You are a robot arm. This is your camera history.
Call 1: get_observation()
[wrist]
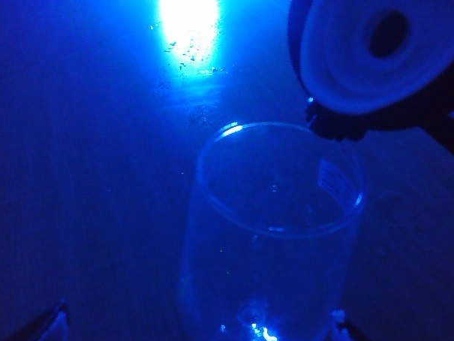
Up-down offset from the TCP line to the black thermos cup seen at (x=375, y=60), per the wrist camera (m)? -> up: 0.064 meters
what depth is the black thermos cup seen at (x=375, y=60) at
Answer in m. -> roughly 0.088 meters
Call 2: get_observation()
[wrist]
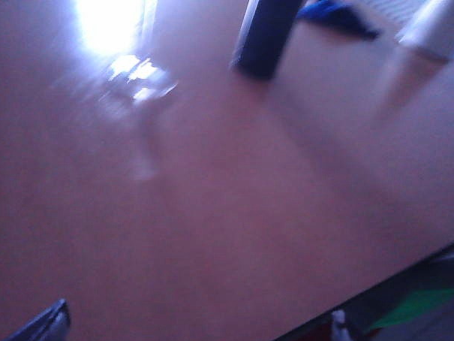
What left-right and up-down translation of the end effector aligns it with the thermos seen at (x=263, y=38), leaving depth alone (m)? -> right: 0.047 meters; up: 0.024 meters
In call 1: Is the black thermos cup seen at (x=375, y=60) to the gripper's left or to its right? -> right
